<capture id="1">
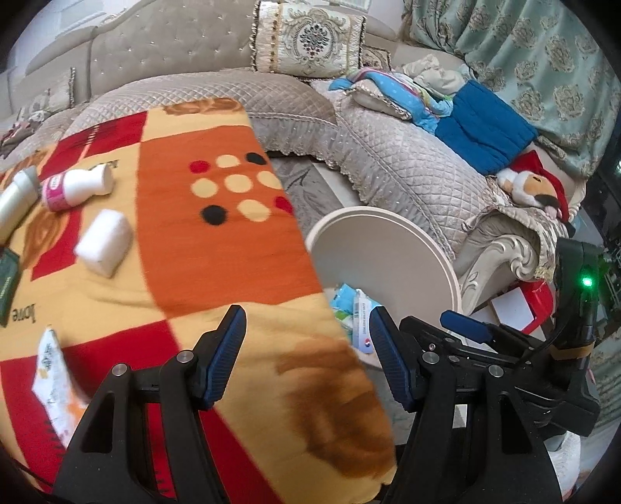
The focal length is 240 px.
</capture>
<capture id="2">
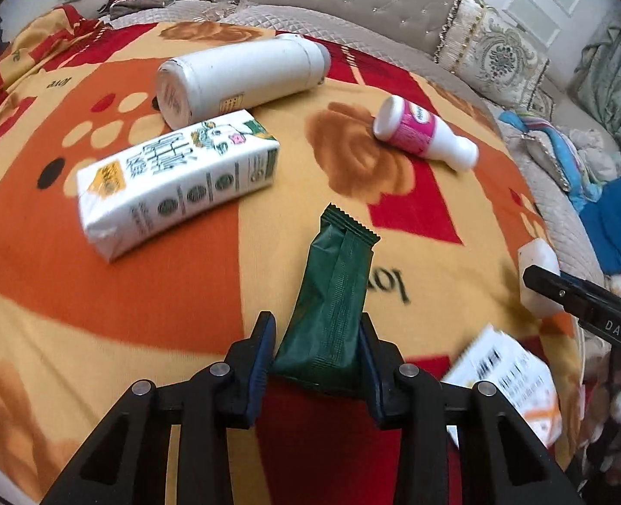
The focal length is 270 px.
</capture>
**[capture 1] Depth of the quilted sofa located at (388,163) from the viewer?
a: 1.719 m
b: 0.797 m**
b

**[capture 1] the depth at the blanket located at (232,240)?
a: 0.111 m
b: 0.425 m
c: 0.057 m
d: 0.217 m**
d

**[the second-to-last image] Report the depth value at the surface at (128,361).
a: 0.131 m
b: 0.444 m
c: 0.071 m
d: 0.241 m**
a

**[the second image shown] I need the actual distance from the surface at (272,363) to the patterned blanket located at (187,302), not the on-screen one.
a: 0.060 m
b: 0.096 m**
a

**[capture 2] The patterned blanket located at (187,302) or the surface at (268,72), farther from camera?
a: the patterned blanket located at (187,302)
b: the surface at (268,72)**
b

